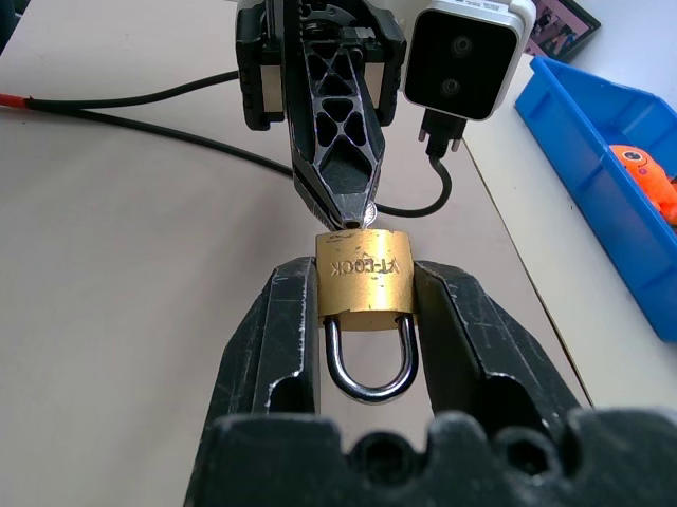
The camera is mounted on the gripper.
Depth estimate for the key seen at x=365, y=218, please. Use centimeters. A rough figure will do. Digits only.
12
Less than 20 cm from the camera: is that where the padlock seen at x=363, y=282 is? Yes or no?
yes
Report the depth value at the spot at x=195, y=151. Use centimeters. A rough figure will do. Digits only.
28
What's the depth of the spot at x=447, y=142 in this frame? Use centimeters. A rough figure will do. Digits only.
20
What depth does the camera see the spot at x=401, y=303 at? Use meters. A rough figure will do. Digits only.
0.10
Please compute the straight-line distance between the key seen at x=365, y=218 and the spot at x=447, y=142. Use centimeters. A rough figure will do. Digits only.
11
